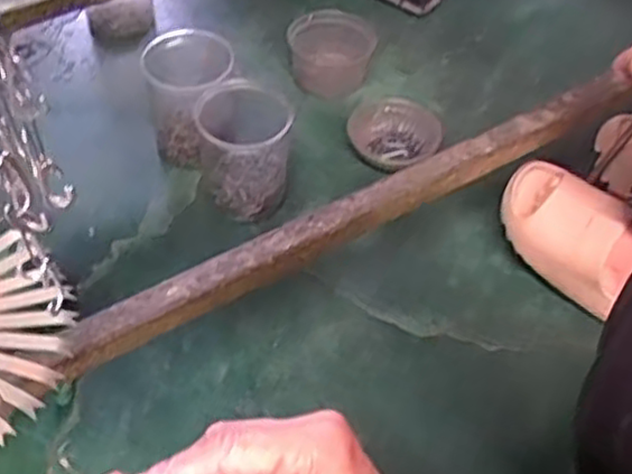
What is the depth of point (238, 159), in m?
0.830
